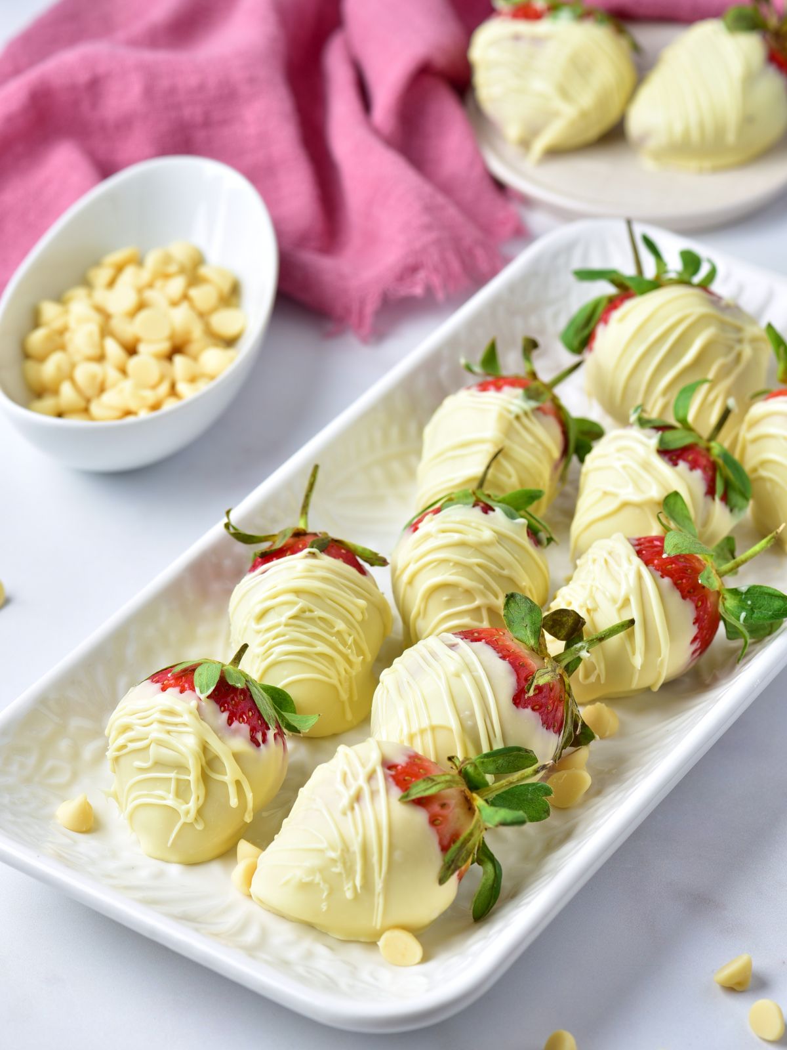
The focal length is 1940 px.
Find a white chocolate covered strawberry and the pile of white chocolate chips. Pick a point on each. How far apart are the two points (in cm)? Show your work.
White chocolate covered strawberry: pixel (391, 838), depth ≈ 39.7 cm
Pile of white chocolate chips: pixel (132, 335), depth ≈ 56.3 cm
Difference across the image ≈ 14.1 cm
Depth difference = 56.3 − 39.7 = 16.6 cm
Straight-line distance = √(difference across the image² + depth difference²) = √(14.1² + 16.6²) = 21.8 cm
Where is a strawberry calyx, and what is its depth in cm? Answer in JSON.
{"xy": [489, 808], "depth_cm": 39.5}
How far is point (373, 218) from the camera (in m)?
0.619
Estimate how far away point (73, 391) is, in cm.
54.5
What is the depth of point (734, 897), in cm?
43.6
